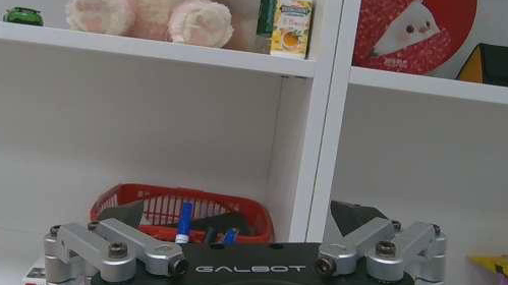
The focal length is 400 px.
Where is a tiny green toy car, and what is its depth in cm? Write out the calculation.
Position in the image: (22, 16)
Opposite edges: (4, 13), (42, 17)
Size in the image = √((42 - 4)² + (17 - 13)²) = 38 px
Physical size ≈ 4.4 cm
Depth = focal length × physical size / size in the image = 400 × 4.4 / 38 = 46.3 cm
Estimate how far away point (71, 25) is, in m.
0.47
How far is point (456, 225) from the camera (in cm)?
69.8
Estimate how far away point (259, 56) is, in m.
0.43
